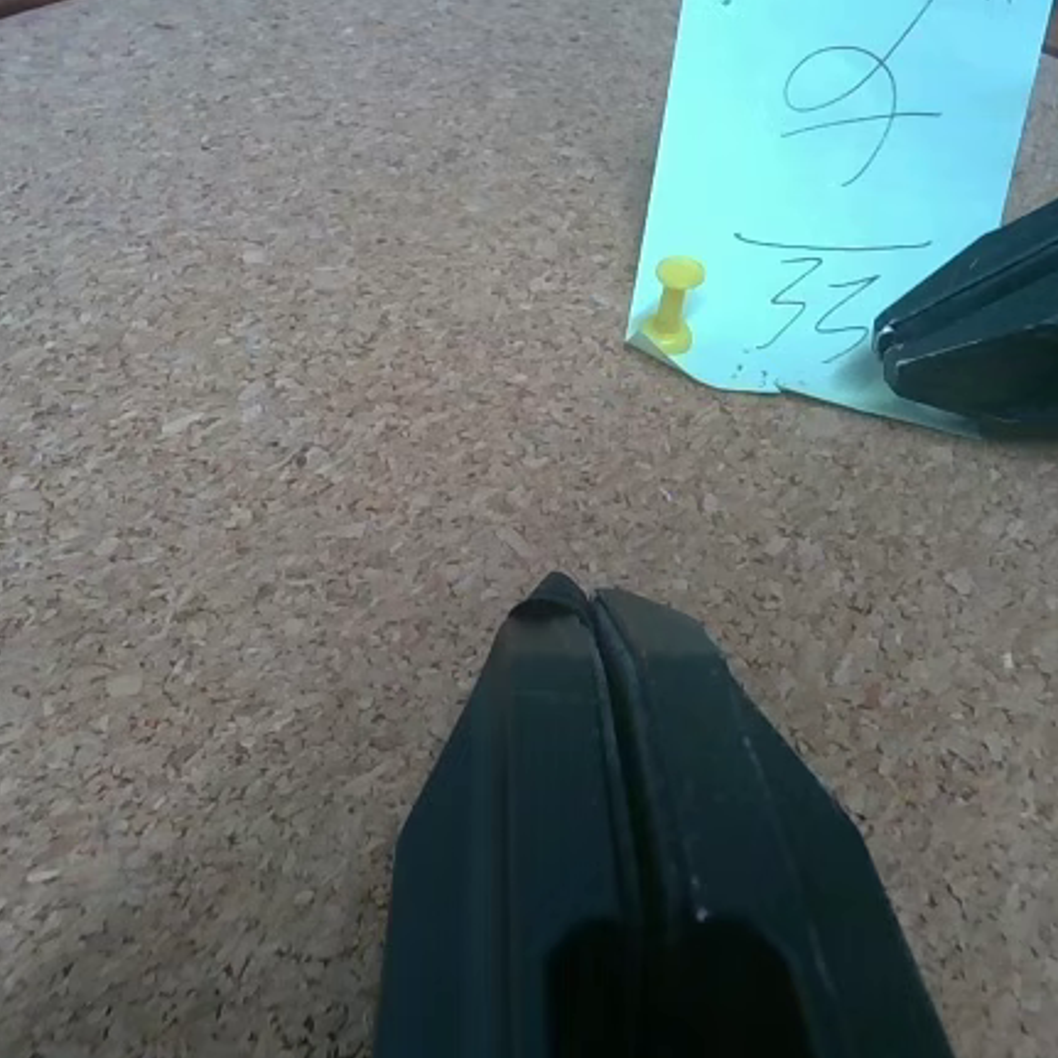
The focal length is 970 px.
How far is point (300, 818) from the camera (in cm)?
9.2
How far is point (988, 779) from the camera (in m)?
0.099
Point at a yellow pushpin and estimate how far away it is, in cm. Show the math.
Location: (683, 273)
Opposite edges: (662, 353), (681, 256)
Size in pixels = sqrt((681 - 662)**2 + (353 - 256)**2) = 99 px
Real size ~ 1.3 cm
Depth = focal length * real size / size in pixels = 970 * 1.3 / 99 = 12.7 cm
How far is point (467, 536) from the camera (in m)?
0.114
